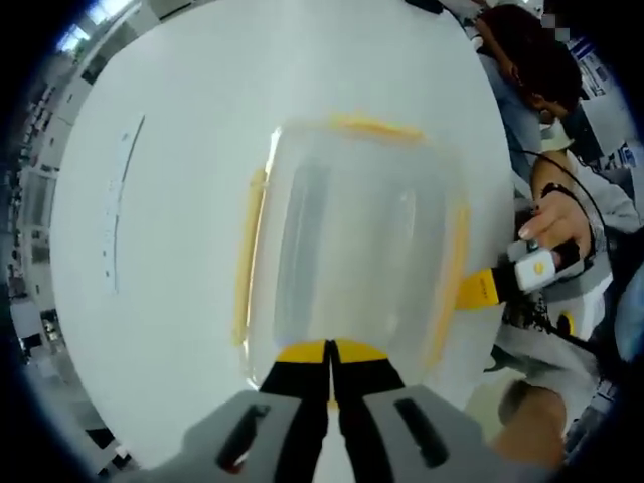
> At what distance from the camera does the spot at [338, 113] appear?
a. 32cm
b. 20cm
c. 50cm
b
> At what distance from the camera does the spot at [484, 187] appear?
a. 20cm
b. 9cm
a
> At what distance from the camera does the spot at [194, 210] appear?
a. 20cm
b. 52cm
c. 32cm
a
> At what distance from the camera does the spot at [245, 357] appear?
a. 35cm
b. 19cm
b
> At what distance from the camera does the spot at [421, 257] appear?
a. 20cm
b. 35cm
a
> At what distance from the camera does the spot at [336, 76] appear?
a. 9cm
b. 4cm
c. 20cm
c
